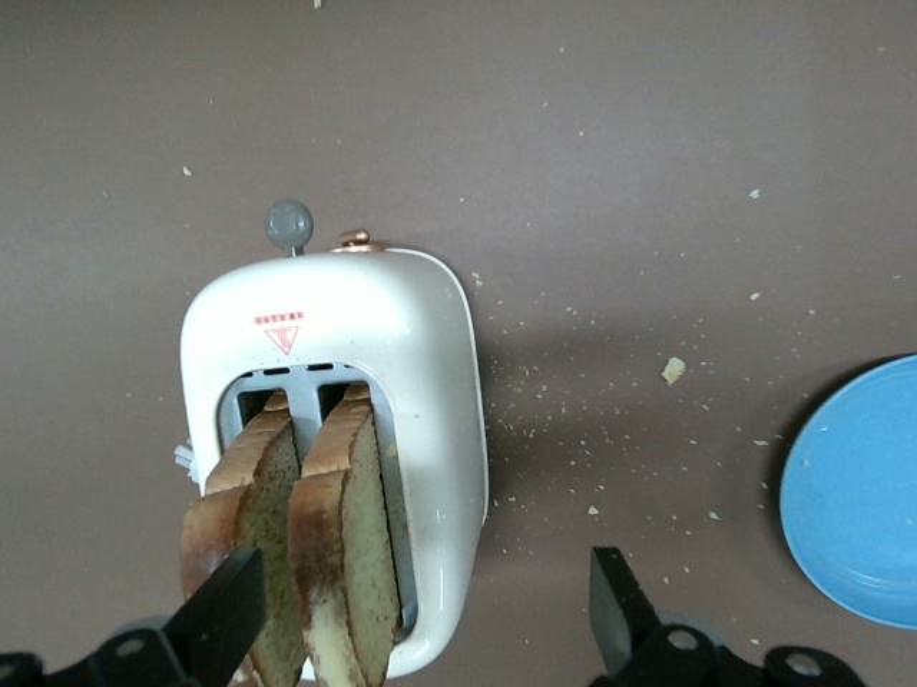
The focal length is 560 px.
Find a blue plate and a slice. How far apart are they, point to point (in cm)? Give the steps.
Blue plate: pixel (848, 490), depth: about 39.3 cm
Slice: pixel (341, 566), depth: about 19.3 cm
Offset in the image plane: about 31.9 cm
Depth offset = 39.3 - 19.3 = 20.0 cm
Straight-line distance = sqrt(offset in the image plane^2 + depth offset^2) = sqrt(31.9^2 + 20.0^2) = 37.7 cm
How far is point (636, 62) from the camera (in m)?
0.37
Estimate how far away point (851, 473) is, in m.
0.39
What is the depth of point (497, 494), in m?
0.43
